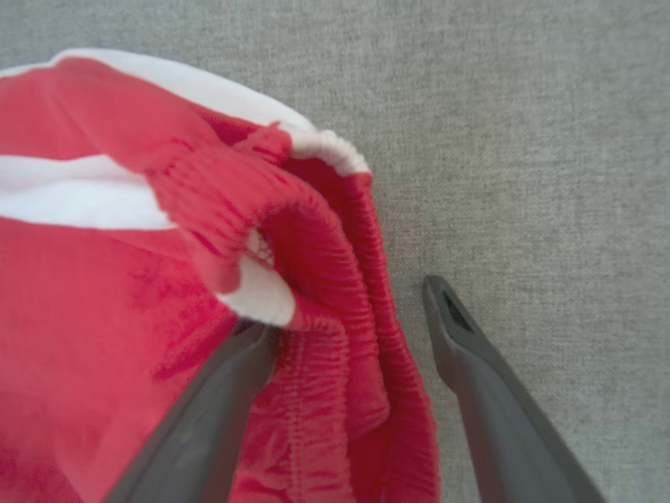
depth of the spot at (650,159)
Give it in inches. approximately 3in
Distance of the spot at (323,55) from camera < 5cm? no
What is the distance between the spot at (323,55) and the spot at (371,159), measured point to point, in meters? approximately 0.03m
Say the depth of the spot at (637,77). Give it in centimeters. approximately 8cm
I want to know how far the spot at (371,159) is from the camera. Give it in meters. approximately 0.10m
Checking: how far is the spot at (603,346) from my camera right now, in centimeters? approximately 9cm
